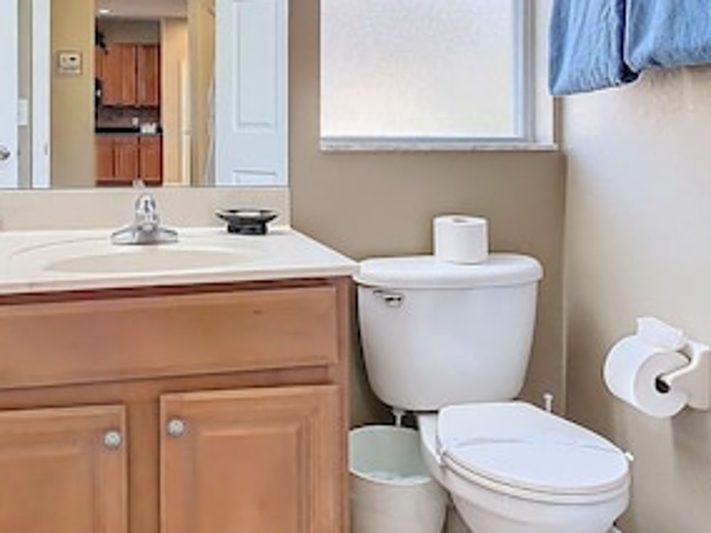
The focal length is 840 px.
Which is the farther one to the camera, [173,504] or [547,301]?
[547,301]

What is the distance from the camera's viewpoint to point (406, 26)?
2.32m

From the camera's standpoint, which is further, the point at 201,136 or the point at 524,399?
the point at 524,399

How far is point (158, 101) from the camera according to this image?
2008 mm

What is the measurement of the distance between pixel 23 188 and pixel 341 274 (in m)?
0.86

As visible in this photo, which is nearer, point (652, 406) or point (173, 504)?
point (173, 504)

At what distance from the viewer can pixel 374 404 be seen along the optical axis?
2341 mm

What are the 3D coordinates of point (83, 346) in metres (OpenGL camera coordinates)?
(-0.50, -0.15, -1.50)

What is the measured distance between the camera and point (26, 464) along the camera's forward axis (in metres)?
1.50

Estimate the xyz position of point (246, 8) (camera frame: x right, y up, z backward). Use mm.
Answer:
(-274, 655, -2045)

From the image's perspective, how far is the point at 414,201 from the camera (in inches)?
90.4

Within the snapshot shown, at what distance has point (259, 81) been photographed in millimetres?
2093

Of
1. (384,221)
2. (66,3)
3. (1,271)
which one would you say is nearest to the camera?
(1,271)

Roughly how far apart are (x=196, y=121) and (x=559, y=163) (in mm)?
1017

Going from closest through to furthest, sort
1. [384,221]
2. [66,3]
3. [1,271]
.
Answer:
[1,271], [66,3], [384,221]

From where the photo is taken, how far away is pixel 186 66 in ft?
6.60

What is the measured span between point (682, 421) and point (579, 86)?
786mm

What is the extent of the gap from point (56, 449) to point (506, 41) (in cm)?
166

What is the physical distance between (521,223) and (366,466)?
2.53ft

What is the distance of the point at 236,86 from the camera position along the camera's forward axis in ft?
6.80

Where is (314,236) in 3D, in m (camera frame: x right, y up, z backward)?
(-0.11, 0.08, -2.22)

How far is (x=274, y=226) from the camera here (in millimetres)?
2164

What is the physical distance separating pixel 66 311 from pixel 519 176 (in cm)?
136
